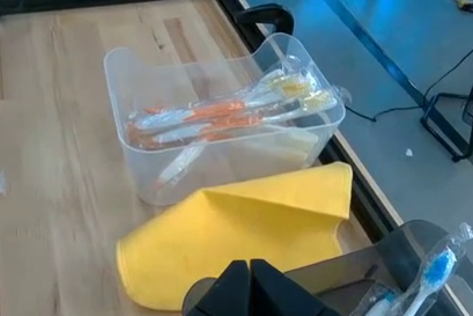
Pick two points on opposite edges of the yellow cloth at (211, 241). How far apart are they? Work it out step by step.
Real size ≈ 20.2 cm
Endpoints: (120, 273), (349, 194)
Size in pixels = sqrt((349 - 120)^2 + (273 - 194)^2) = 242 px
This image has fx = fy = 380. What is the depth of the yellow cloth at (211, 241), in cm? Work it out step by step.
Distance from the camera = focal length * real size / size in pixels = 380 * 20.2 / 242 = 31.7 cm
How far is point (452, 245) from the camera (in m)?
0.24
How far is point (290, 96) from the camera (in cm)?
34.4
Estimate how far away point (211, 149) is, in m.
0.34
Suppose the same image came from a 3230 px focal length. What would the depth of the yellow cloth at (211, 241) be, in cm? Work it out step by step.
Distance from the camera = focal length * real size / size in pixels = 3230 * 20.2 / 242 = 269.6 cm
